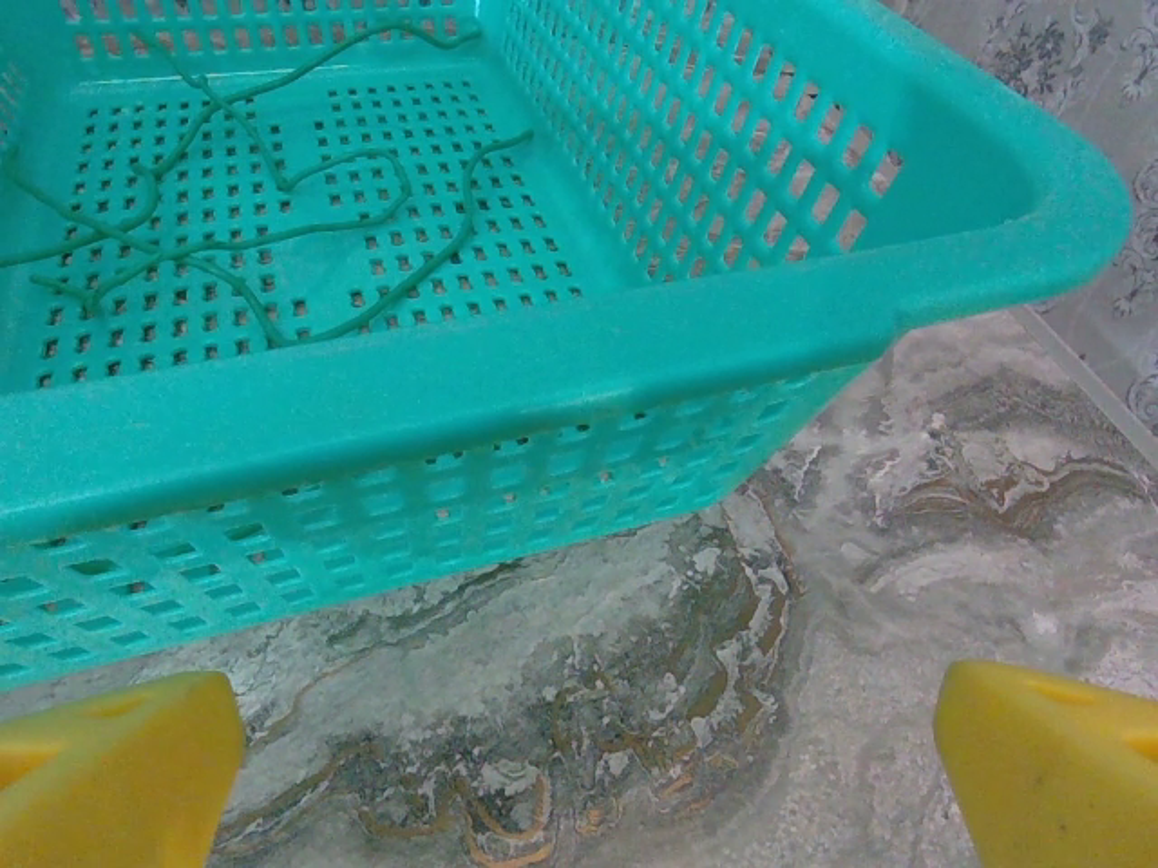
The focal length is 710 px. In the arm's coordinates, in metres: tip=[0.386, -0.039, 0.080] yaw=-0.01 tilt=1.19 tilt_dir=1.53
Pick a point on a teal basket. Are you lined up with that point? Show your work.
Teal basket: pixel (753, 188)
Where the gripper would land if lowered vertically: (568, 829)
Offset right in the picture: about 0.045 m
Offset up in the picture: about 0.132 m
Picture right, in the arm's axes = (cos(yaw), sin(yaw)) = (cos(-0.01), sin(-0.01)) = (1.000, -0.010)
Picture up, in the arm's axes = (-sin(yaw), cos(yaw)) = (0.010, 1.000)
Move = offset right * picture right + offset up * picture up = 0.045 * (1.000, -0.010) + 0.132 * (0.010, 1.000) = (0.046, 0.132) m
New position = tip + move = (0.386, -0.039) + (0.046, 0.132) = (0.432, 0.093) m
Length of the move = sqrt(0.046^2 + 0.132^2) = 0.140 m
Lined up (within 0.02 m)? 0.140 >= 0.02, so no
